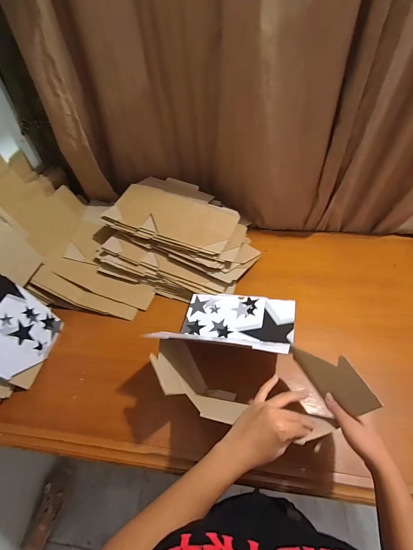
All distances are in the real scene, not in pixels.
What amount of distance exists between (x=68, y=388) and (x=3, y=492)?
65.5cm

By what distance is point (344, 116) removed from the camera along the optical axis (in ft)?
2.159

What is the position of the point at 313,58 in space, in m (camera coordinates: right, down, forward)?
(0.235, -0.479, 0.581)

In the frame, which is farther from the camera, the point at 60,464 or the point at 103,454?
the point at 60,464

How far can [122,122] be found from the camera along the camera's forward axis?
0.816 metres

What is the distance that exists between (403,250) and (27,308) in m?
1.137

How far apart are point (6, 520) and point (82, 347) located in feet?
2.496

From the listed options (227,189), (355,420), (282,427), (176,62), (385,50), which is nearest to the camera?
(282,427)

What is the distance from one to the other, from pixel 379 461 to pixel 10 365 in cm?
72.9

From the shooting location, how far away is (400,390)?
0.648 meters

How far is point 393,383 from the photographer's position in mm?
660

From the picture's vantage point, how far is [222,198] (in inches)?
41.46

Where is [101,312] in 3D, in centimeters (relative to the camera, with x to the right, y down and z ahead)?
(-30.7, 11.0, 76.7)

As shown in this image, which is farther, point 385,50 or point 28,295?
point 28,295

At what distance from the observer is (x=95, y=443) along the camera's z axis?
21.84 inches

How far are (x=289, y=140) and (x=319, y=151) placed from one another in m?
0.095

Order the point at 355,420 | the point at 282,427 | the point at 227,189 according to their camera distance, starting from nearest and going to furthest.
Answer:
the point at 282,427, the point at 355,420, the point at 227,189

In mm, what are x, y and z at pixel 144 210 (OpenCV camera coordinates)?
(-199, -207, 847)

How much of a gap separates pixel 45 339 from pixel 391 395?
0.887m

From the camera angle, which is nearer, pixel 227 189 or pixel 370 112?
pixel 370 112

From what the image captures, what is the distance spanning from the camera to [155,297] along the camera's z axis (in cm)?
80.6

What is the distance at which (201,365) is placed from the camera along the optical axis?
0.656m

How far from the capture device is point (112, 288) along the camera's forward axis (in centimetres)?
80.6
